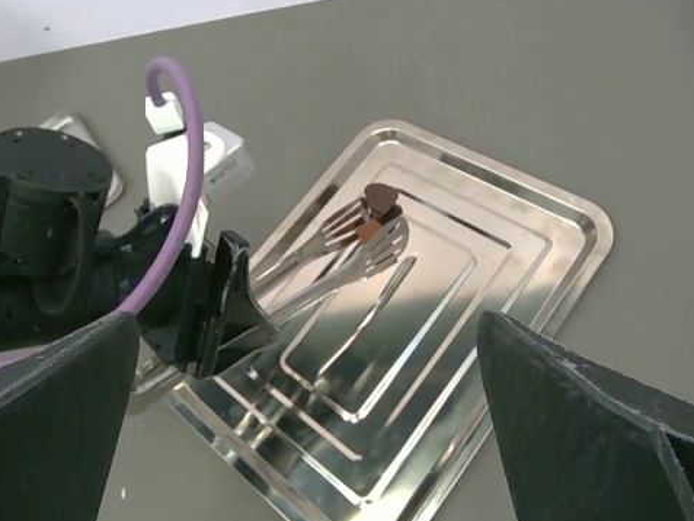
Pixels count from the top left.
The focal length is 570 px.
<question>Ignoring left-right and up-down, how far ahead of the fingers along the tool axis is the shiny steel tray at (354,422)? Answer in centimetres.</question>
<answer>10.1</answer>
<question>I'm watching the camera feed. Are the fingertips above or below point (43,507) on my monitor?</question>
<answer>Above.</answer>
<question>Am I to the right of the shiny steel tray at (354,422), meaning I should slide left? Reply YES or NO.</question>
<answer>NO.</answer>
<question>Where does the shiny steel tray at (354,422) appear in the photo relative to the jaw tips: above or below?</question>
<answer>Below.</answer>
